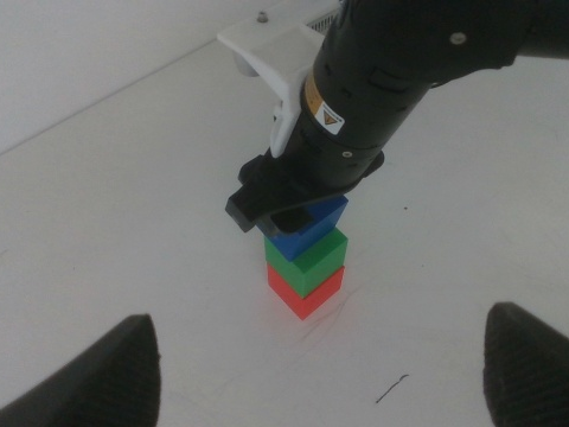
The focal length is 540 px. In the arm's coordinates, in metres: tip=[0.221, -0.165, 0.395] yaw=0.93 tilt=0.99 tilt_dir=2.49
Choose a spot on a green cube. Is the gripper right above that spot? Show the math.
Green cube: pixel (314, 266)
Spot straight below the gripper: below the image
Gap right in the image ~ 0.001 m
Gap up in the image ~ 0.169 m
Image right, in the arm's axes = (cos(yaw), sin(yaw)) = (cos(0.93), sin(0.93)) = (0.598, 0.802)
Image up, in the arm's axes = (-sin(yaw), cos(yaw)) = (-0.802, 0.598)
Move = gap right * image right + gap up * image up = 0.001 * (0.598, 0.802) + 0.169 * (-0.802, 0.598) = (-0.135, 0.102) m
Target = tip + move = (0.221, -0.165) + (-0.135, 0.102) = (0.086, -0.063) m
Length of the move = sqrt((-0.135)**2 + 0.102**2) = 0.169 m
Lined up (within 0.02 m)? 0.169 >= 0.02, so no
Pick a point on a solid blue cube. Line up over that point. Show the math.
Solid blue cube: pixel (325, 211)
Spot straight below the gripper: below the image
Gap right in the image ~ 0.009 m
Gap up in the image ~ 0.184 m
Image right, in the arm's axes = (cos(yaw), sin(yaw)) = (cos(0.93), sin(0.93)) = (0.598, 0.802)
Image up, in the arm's axes = (-sin(yaw), cos(yaw)) = (-0.802, 0.598)
Move = gap right * image right + gap up * image up = 0.009 * (0.598, 0.802) + 0.184 * (-0.802, 0.598) = (-0.142, 0.117) m
Target = tip + move = (0.221, -0.165) + (-0.142, 0.117) = (0.079, -0.048) m
Length of the move = sqrt((-0.142)**2 + 0.117**2) = 0.184 m
Lined up before the move (within 0.02 m)? 0.184 >= 0.02, so no
